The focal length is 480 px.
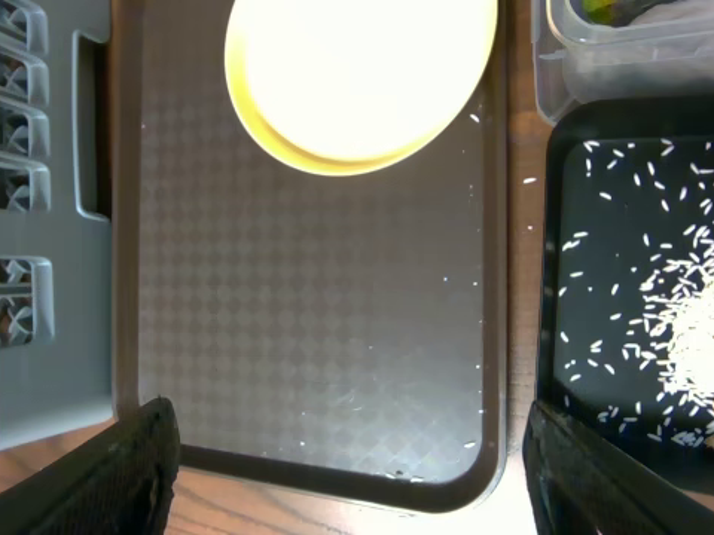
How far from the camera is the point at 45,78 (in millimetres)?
354

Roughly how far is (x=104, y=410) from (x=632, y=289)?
395mm

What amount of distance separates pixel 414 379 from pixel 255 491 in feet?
0.50

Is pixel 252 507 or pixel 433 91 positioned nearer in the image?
pixel 433 91

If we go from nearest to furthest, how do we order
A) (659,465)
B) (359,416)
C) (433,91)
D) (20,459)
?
1. (659,465)
2. (433,91)
3. (359,416)
4. (20,459)

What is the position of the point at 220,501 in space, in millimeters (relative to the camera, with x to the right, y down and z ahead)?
(-104, 179, 365)

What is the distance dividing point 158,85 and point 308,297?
0.708 feet

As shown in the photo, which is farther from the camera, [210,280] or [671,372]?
[210,280]

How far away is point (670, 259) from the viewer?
0.866 feet

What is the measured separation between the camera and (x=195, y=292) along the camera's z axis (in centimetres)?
37.0

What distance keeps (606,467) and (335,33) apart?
1.067 feet

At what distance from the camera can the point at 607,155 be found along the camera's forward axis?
0.901 feet

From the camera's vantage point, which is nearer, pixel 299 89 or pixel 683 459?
pixel 683 459

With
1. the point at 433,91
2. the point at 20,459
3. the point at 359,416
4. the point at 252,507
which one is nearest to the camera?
the point at 433,91

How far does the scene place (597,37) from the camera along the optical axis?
19.4 cm

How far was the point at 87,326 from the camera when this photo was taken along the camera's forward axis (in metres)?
0.37

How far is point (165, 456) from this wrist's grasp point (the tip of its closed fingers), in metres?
0.04

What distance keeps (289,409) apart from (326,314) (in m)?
0.07

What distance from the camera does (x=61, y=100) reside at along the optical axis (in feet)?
1.19

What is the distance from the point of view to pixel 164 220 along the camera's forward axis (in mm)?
380

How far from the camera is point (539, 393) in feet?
0.94

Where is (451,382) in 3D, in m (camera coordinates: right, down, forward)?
(0.059, 0.072, 0.304)

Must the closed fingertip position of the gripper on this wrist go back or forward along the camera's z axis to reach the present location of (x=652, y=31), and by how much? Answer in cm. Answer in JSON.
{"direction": "forward", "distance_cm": 9.7}

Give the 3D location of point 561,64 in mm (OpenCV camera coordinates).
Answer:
(117, -117, 279)

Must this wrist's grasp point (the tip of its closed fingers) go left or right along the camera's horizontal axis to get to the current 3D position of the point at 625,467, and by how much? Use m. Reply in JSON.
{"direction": "right", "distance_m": 0.040}

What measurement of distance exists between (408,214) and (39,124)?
283 mm

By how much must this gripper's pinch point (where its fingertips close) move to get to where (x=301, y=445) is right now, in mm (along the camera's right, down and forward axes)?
(-37, 91, 244)
